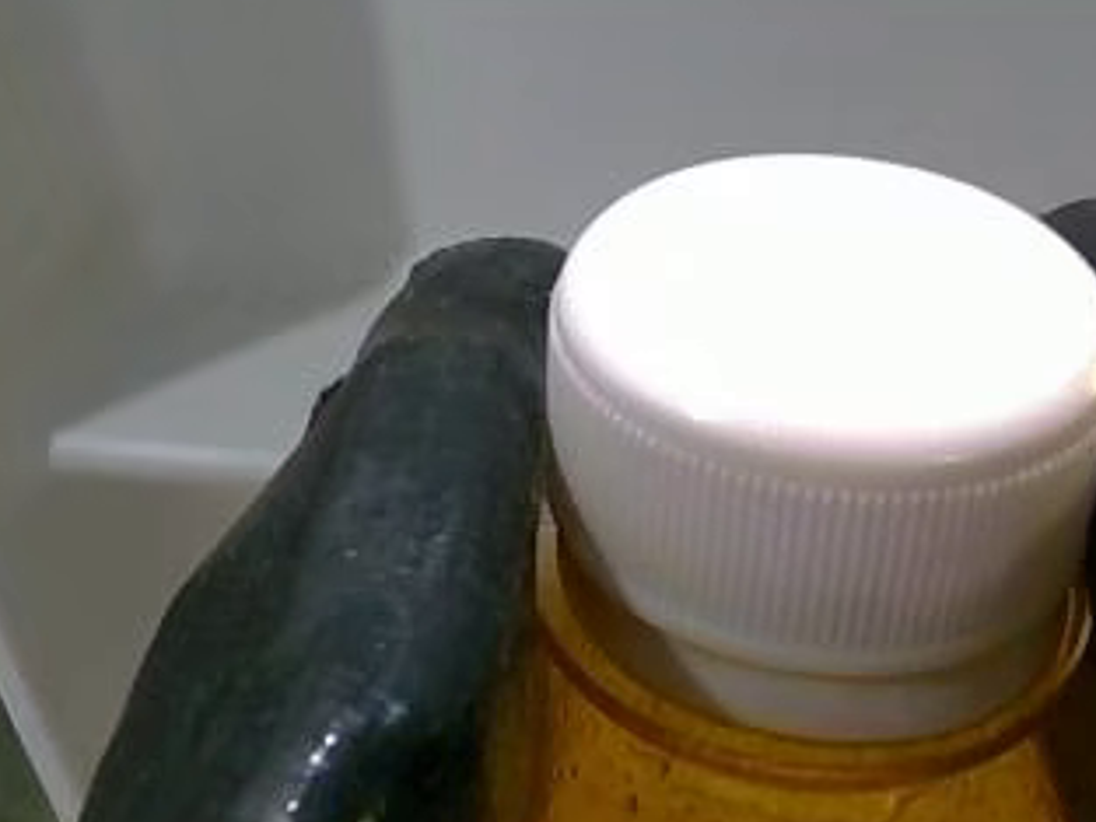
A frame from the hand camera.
Would you mind estimating how wide the white cap is, in cm? No need to be exact.
about 3 centimeters

What's the z-distance of the white cap from the camera, in cm? No need to be exact.
about 6 centimeters

